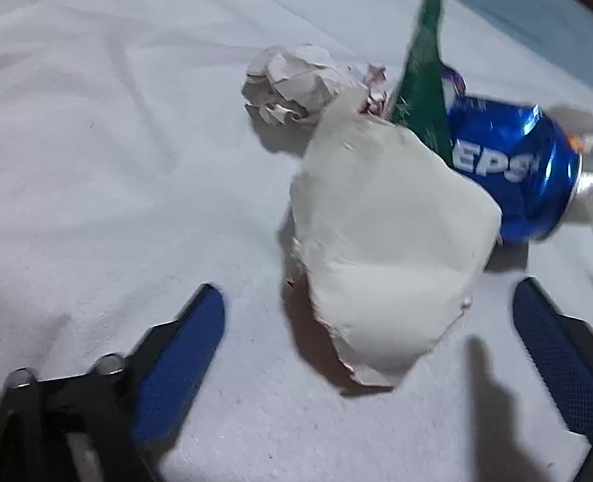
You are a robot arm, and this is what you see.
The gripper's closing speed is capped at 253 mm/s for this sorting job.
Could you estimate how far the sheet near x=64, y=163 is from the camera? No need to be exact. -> 17 centimetres
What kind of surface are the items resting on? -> A white cloth-like surface
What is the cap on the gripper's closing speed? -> 253 mm/s
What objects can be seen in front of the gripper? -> A torn white piece, crumpled paper, a blue can and a green pointed item
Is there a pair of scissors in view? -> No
